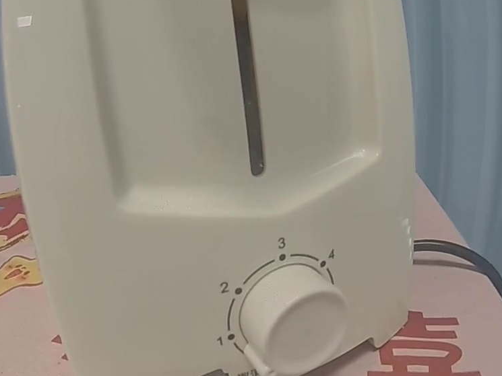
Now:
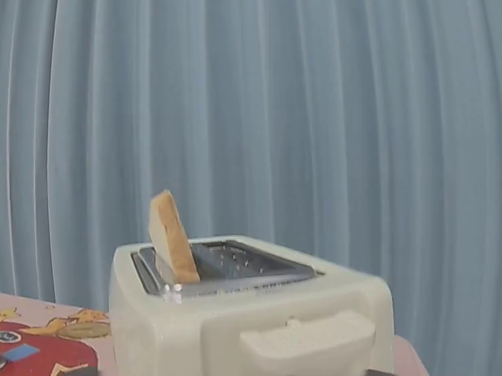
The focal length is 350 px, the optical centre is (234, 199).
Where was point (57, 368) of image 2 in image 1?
[18, 217]
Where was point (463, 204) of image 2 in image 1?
[462, 59]
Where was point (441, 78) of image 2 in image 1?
out of view
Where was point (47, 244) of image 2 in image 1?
hidden
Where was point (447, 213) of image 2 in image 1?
[445, 68]
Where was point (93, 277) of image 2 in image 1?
hidden
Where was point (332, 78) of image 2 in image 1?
out of view
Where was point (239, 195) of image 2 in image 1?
hidden
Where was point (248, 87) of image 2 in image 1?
out of view
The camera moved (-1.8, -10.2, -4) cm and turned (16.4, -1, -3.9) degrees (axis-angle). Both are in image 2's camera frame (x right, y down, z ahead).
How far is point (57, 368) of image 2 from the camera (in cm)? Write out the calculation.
In image 1: (18, 217)
Lens distortion: too large to triangulate
Estimated depth ≈ 36.9 cm
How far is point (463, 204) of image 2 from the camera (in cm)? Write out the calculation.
In image 1: (462, 59)
Lens distortion: too large to triangulate
Estimated depth ≈ 84.2 cm
